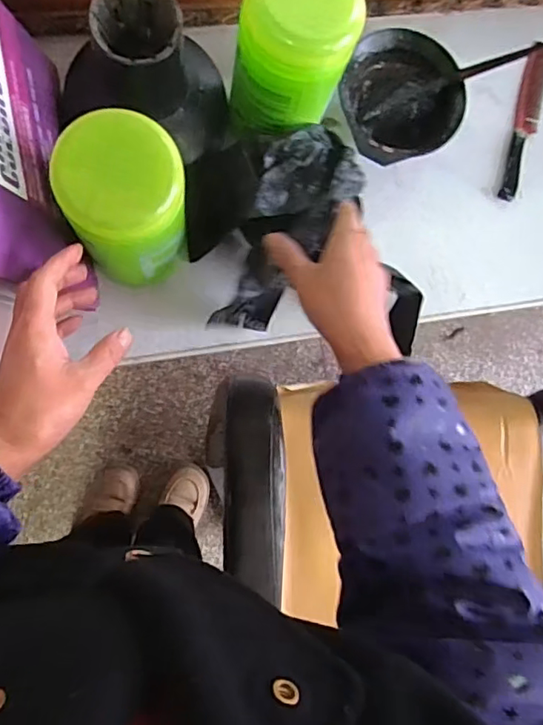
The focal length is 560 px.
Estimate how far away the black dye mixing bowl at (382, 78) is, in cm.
56.6
